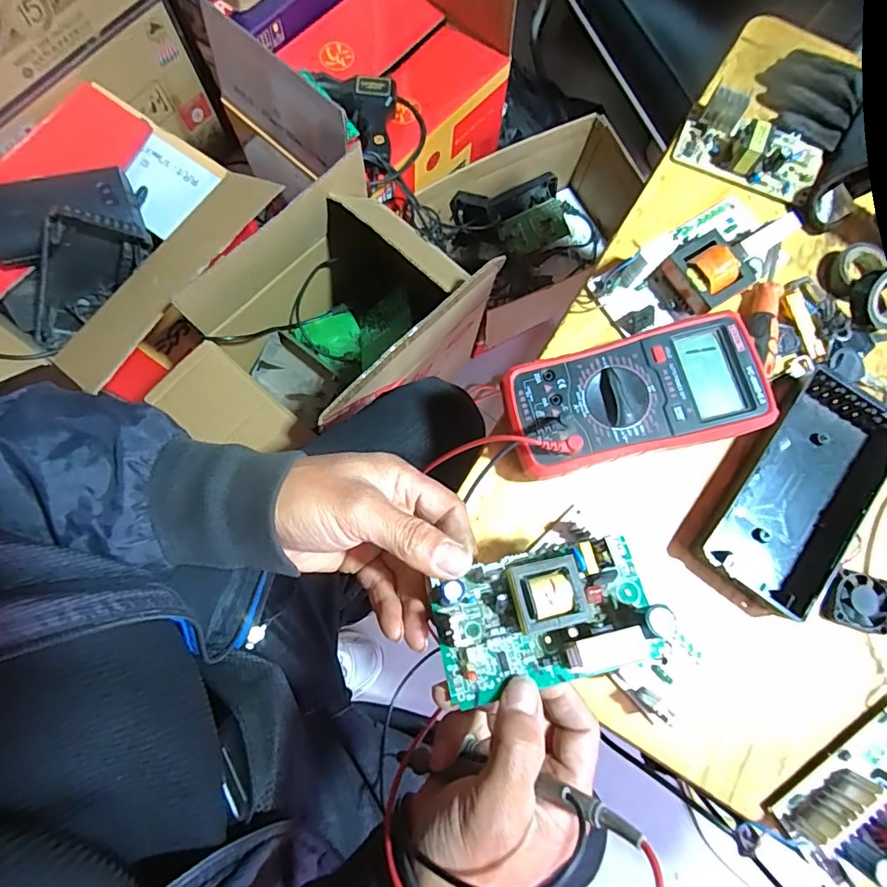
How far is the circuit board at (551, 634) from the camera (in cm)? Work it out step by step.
Edge pixels: (444, 670), (672, 613)
Real size ≈ 13.1 cm
Size in pixels = √((672 − 444)² + (670 − 613)²) = 235 px
Focal length ≈ 500 px
Distance from the camera = focal length × real size ÷ size in pixels = 500 × 13.1 ÷ 235 = 27.9 cm
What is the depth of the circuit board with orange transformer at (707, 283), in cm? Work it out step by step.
Edge pixels: (607, 318), (792, 212)
Real size ≈ 17.6 cm
Size in pixels = √((792 − 607)² + (318 − 212)²) = 213 px
Distance from the camera = focal length × real size ÷ size in pixels = 500 × 17.6 ÷ 213 = 41.3 cm
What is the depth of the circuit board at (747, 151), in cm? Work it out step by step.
Edge pixels: (686, 118), (820, 169)
Real size ≈ 12.7 cm
Size in pixels = √((820 − 686)² + (169 − 118)²) = 143 px
Distance from the camera = focal length × real size ÷ size in pixels = 500 × 12.7 ÷ 143 = 44.4 cm
